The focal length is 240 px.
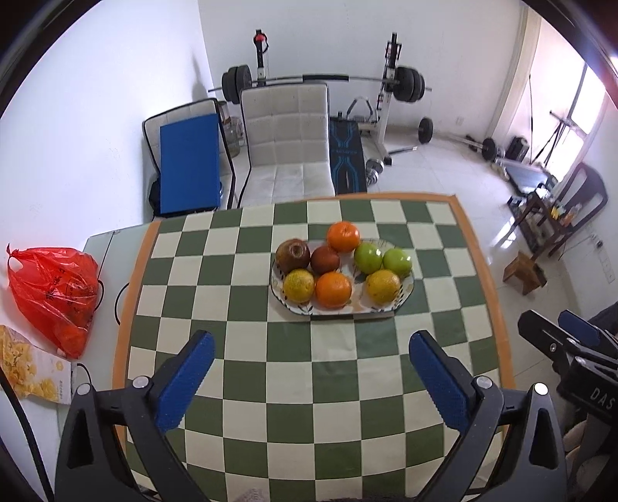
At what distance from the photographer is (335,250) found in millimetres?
450

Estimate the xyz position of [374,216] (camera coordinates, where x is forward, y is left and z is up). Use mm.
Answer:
(553, -155, 110)

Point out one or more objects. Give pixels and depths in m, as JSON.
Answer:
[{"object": "desk", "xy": [247, 386], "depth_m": 0.367}]

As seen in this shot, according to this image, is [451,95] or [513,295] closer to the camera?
[513,295]

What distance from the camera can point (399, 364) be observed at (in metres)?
0.381

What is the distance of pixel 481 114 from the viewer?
5.748 ft

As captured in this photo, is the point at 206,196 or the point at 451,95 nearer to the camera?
the point at 206,196

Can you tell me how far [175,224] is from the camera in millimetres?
556

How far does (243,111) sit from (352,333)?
101.4 cm

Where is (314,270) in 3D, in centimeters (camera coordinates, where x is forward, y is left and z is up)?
(44.3, -0.8, -1.5)

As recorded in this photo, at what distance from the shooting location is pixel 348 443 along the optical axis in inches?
12.30

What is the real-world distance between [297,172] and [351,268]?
78.5cm

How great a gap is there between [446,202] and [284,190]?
69.3cm

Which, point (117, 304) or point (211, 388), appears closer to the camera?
point (211, 388)

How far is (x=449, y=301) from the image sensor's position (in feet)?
1.439

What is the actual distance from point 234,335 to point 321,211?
34.2 centimetres

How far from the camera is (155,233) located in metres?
0.545

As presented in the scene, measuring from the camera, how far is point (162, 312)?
435 millimetres
